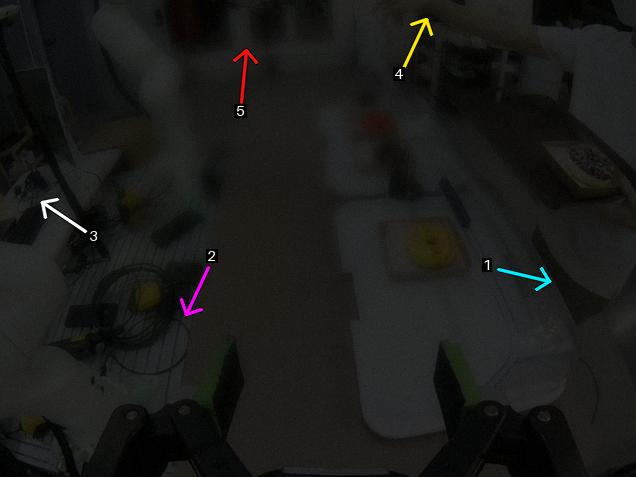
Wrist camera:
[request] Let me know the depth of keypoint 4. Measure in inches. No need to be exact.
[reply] 131 in
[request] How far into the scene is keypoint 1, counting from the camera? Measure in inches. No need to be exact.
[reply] 14 in
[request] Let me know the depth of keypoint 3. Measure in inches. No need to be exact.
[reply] 40 in
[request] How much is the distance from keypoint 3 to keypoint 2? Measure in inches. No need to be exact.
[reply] 32 in
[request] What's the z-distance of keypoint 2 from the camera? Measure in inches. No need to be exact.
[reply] 30 in
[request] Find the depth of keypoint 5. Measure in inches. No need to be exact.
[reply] 152 in
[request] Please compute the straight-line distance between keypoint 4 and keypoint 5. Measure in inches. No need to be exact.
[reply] 84 in
